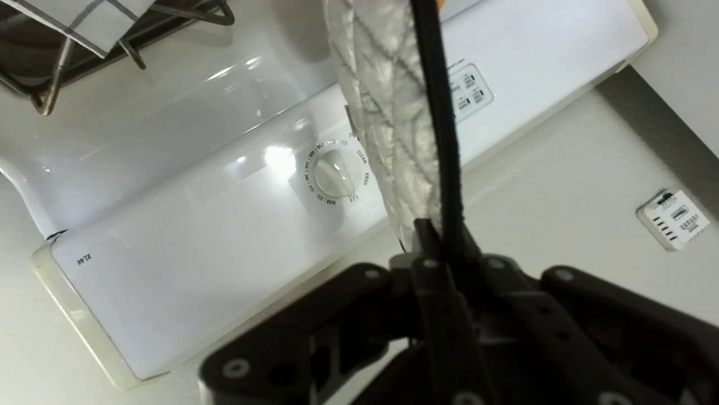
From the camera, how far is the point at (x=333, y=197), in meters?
0.44 m
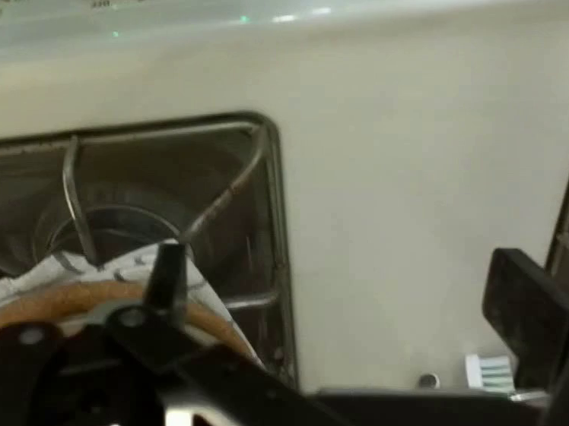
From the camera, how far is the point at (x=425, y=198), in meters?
0.34 m
